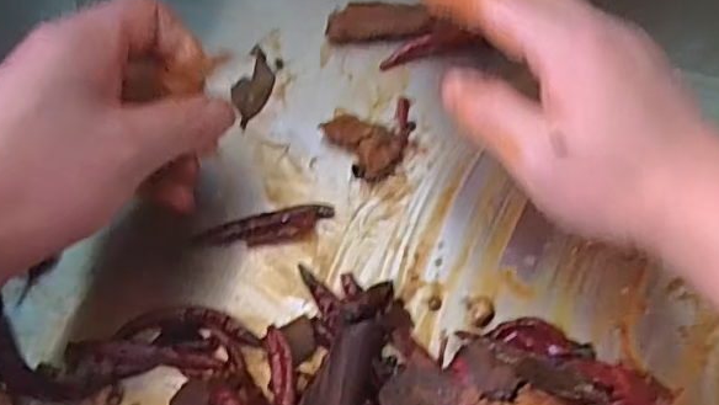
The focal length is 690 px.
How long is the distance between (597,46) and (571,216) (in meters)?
0.06

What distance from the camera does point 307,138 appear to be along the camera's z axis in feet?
1.08

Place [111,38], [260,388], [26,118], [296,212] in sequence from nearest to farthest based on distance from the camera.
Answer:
[26,118] → [111,38] → [260,388] → [296,212]

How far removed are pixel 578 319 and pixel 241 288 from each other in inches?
5.77

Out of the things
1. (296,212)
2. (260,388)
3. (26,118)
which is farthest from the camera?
(296,212)

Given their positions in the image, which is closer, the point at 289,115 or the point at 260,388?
the point at 260,388

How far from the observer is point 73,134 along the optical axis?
22.9 centimetres

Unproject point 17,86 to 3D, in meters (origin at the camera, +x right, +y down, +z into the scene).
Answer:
(-0.109, -0.037, 0.225)

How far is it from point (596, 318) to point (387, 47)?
16.3cm

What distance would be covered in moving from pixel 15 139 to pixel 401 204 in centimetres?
16.1

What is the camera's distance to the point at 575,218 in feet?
0.81

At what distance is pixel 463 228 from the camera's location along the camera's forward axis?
0.31 meters

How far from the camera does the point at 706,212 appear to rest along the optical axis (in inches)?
8.75

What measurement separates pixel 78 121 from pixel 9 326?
0.367ft

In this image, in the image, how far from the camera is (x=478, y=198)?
1.044 ft

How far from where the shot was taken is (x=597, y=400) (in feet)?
0.86

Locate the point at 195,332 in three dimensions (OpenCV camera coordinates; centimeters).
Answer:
(-7.1, 5.6, 30.2)

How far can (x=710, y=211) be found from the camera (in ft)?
0.72

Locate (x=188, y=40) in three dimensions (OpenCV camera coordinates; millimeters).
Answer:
(-67, -64, 274)

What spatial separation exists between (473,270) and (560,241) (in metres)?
0.04

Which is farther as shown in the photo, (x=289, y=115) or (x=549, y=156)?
(x=289, y=115)

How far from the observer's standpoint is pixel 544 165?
0.790 feet

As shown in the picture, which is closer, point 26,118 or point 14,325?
point 26,118
